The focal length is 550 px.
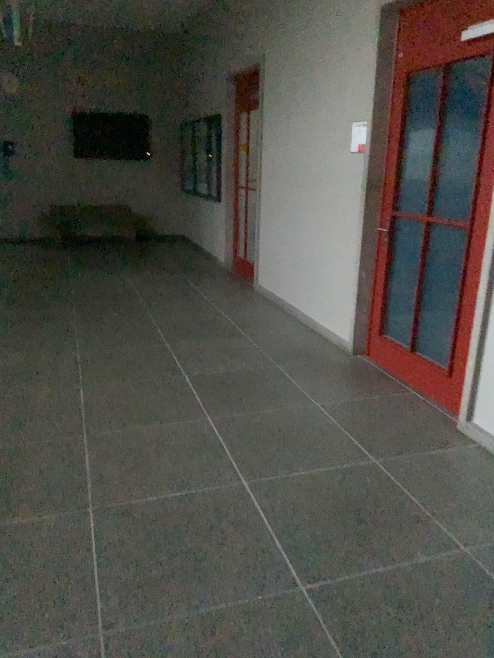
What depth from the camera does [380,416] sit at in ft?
10.5

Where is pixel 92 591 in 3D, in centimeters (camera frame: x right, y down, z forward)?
(-53, 93, 188)

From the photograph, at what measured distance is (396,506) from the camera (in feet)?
7.79

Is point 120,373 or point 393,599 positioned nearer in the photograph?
point 393,599

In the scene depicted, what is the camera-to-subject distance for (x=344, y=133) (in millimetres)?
4090

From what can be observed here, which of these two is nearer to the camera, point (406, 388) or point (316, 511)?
point (316, 511)

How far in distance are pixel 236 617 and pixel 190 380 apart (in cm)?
198

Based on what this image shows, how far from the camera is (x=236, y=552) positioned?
2080mm

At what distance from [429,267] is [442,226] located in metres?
0.28

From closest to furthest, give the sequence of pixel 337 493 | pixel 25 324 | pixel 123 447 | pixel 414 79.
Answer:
pixel 337 493 → pixel 123 447 → pixel 414 79 → pixel 25 324

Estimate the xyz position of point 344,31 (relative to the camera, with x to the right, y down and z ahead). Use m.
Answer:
(0.73, -2.14, 4.02)

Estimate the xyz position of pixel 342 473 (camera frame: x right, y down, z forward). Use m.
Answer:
(0.46, 0.73, 2.62)

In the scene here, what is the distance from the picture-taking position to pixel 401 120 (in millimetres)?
3566

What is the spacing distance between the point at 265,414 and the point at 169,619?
1.54 meters

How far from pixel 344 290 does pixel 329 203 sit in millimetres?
735

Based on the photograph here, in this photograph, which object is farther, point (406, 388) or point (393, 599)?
point (406, 388)

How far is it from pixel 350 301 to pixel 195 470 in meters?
2.05

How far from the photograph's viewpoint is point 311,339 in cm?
459

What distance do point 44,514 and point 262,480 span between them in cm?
96

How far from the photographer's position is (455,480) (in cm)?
256

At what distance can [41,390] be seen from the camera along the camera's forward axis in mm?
3438

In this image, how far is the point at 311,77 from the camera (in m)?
4.59

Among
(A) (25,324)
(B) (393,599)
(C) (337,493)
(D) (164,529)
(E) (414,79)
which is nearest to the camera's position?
(B) (393,599)
